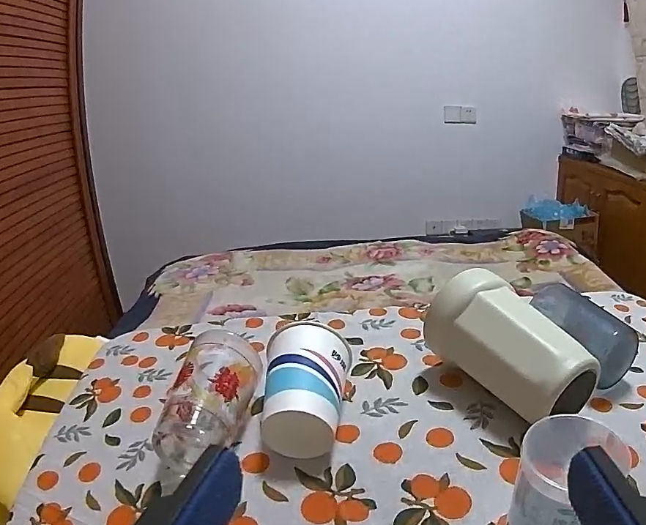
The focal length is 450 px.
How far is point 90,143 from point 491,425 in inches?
92.38

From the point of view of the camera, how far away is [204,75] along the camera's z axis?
200.6cm

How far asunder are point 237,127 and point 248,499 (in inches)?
80.58

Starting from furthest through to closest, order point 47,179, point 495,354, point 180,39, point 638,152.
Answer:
point 180,39 → point 638,152 → point 47,179 → point 495,354

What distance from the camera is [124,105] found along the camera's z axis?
2021 mm

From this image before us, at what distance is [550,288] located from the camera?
386 millimetres

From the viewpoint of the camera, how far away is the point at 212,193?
7.255ft

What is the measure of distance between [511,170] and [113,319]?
79.44 inches

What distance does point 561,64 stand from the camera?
6.657 feet

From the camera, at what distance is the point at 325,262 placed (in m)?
1.419

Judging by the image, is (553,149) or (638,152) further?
(553,149)

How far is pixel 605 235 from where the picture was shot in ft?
5.948

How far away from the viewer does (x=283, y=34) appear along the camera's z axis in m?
1.962

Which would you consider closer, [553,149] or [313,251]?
[313,251]

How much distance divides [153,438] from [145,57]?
7.133 feet

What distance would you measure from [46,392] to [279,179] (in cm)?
177.7

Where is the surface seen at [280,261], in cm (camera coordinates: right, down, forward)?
(-13.6, -0.6, 142.4)

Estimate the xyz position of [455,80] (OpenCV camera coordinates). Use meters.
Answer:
(0.624, -0.935, 2.071)

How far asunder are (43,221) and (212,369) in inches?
35.59

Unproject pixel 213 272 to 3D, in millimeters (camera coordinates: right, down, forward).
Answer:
(-336, 25, 1351)

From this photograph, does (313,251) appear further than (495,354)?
Yes

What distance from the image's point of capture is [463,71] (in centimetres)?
205.2

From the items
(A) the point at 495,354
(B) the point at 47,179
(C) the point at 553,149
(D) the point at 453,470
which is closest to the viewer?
(D) the point at 453,470
